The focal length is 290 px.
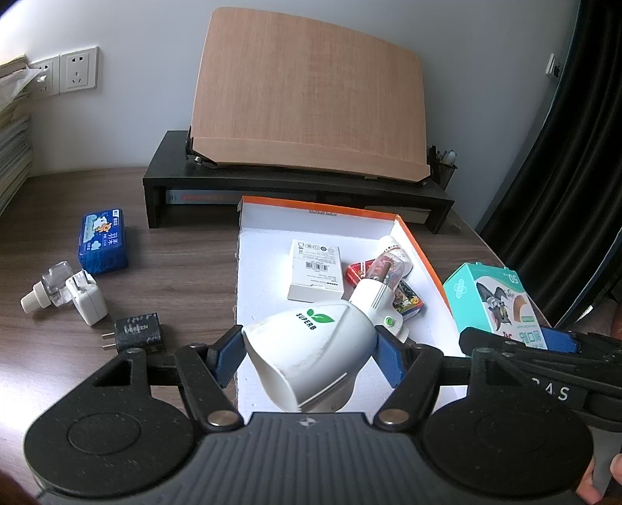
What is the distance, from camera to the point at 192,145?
0.327m

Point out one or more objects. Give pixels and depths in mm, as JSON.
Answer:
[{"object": "bandage box", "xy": [493, 303], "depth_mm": 170}, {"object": "white carton", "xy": [315, 270], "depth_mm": 318}, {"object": "black charger", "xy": [137, 332], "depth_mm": 216}, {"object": "black riser", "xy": [295, 190], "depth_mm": 378}, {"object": "orange-rimmed box", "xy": [421, 258], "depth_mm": 356}, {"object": "tilted wooden board", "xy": [311, 101], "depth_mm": 384}]

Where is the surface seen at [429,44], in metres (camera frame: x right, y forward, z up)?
(0.256, 0.449, 0.470)

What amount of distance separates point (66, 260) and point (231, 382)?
0.266 metres

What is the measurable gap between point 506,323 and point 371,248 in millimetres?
268

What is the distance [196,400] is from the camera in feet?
0.216

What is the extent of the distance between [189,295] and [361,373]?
0.192m

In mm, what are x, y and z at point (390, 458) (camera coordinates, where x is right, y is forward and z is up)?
(16, 46, -38)

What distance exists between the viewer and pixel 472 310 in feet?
0.571

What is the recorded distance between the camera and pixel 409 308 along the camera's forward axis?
1.042 feet

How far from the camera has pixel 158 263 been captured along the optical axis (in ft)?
1.013

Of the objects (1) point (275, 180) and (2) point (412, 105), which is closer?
(1) point (275, 180)

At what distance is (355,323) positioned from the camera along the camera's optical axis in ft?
0.418

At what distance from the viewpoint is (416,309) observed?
323 mm

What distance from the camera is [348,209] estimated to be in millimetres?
400

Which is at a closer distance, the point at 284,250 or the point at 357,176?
the point at 284,250

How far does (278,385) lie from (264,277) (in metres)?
0.224

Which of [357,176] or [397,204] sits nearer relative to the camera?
[357,176]
